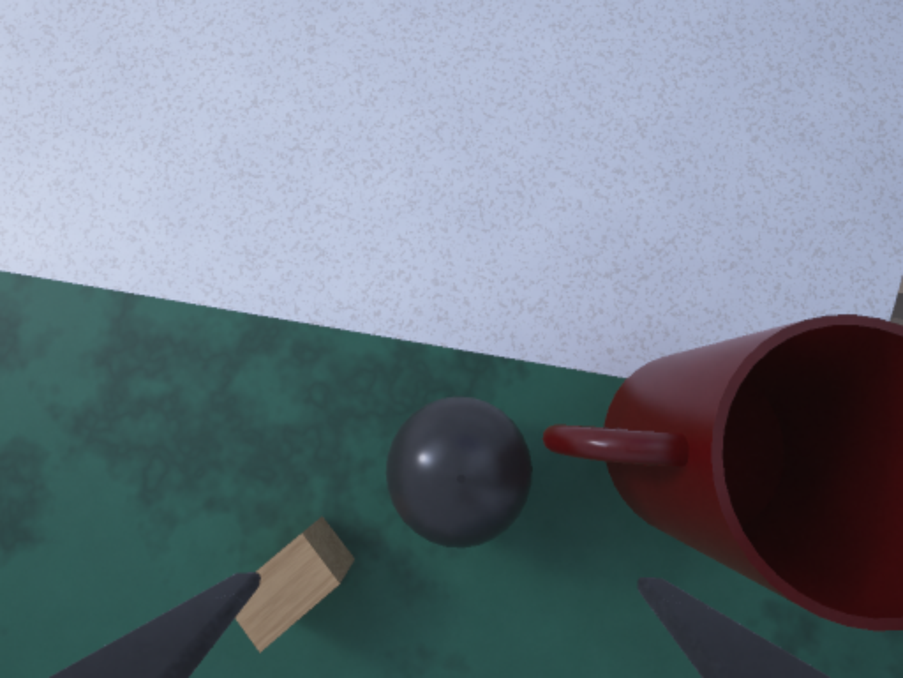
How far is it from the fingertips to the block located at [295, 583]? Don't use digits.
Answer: Ten centimetres
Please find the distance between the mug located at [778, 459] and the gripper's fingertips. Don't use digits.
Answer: Eighteen centimetres
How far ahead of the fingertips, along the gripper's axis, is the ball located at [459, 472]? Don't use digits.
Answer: Six centimetres
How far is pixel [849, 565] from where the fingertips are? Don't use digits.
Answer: Fourteen centimetres
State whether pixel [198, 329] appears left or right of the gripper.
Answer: Left
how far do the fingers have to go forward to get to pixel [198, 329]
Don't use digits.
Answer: Twelve centimetres
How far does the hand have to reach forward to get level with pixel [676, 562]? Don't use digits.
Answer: Eleven centimetres
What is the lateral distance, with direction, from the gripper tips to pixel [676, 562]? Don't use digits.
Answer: Right ten centimetres
